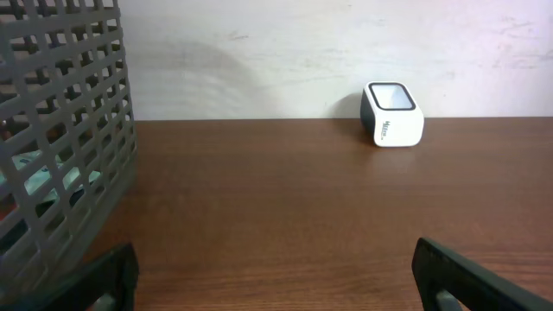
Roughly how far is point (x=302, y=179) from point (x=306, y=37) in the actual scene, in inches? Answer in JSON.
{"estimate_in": 11.7}
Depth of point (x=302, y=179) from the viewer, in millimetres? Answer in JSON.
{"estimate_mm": 433}
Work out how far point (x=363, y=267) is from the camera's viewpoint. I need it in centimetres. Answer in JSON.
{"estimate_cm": 29.5}
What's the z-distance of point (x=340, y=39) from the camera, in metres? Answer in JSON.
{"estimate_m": 0.557}
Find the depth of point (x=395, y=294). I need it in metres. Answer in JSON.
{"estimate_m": 0.269}
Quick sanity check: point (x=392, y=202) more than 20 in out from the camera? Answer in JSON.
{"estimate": false}
